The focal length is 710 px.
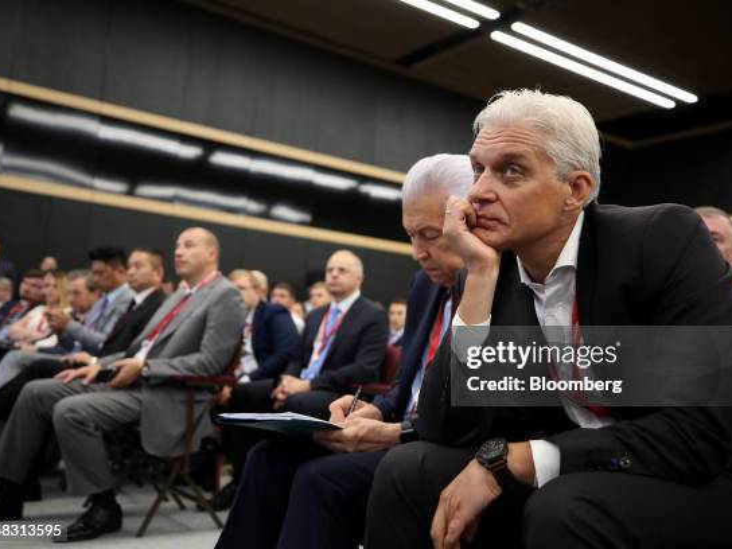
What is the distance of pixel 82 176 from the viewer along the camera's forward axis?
785cm

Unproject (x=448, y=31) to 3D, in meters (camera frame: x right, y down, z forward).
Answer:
(0.92, -2.71, 7.96)

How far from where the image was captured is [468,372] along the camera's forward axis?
1203 millimetres

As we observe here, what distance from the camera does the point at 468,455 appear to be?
119cm

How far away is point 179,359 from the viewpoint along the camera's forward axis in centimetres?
324

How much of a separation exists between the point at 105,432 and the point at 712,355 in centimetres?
280

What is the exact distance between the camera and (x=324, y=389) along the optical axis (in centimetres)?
388

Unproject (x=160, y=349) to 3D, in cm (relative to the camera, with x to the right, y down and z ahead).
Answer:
(-98, 36, 344)

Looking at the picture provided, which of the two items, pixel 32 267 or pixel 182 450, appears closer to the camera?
pixel 182 450

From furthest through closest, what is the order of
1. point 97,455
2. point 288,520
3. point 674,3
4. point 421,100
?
point 421,100, point 674,3, point 97,455, point 288,520

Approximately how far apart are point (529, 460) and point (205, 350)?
248cm

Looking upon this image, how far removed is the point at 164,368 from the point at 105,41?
19.6ft

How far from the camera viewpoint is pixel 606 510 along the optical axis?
93 cm

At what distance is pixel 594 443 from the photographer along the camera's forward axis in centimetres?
103

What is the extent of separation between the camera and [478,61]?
8.72 metres

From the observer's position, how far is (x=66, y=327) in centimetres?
396

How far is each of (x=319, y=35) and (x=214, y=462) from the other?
5894 millimetres

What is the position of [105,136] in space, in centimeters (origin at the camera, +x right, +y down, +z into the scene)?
(-289, -153, 798)

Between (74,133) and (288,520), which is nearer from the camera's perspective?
(288,520)

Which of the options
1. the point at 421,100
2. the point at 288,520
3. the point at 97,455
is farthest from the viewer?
the point at 421,100

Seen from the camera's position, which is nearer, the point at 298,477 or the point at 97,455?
the point at 298,477

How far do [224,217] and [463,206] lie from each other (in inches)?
298

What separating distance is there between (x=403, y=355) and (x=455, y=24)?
669 cm
